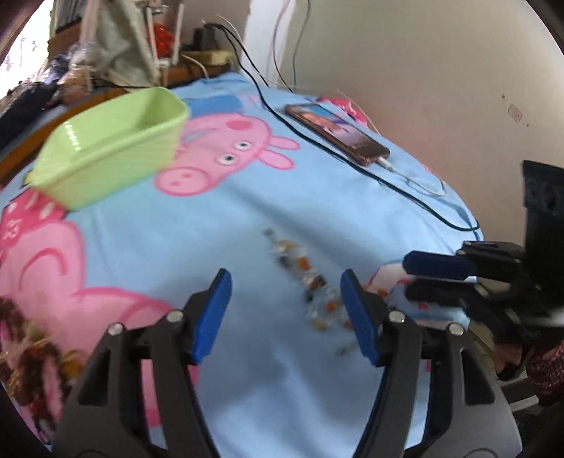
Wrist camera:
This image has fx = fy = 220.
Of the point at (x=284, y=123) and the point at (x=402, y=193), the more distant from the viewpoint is the point at (x=284, y=123).
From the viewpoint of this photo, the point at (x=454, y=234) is 0.209 m away.
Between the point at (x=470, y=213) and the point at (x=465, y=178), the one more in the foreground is the point at (x=470, y=213).
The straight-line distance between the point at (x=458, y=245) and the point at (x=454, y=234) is 0.018 m.
